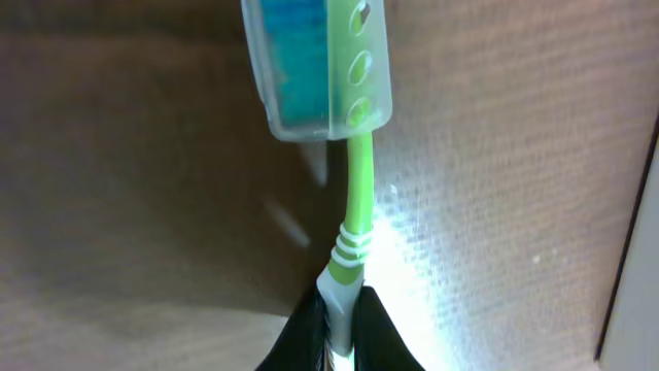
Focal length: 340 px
[INFO] point (170, 173) distance from lens: 7.4 centimetres
[INFO] which nearer point (605, 187) or point (188, 71): point (188, 71)
[INFO] 3D dist point (628, 332) to point (188, 71): 16.9 centimetres
[INFO] camera range to point (605, 177): 10.1 centimetres
[INFO] point (234, 33) z distance from camera: 6.5 centimetres
[INFO] range to point (559, 297): 11.9 centimetres
[INFO] spatial distance point (605, 177) to point (559, 297): 4.6 centimetres
[INFO] d(point (170, 173), point (605, 187)): 12.4 centimetres
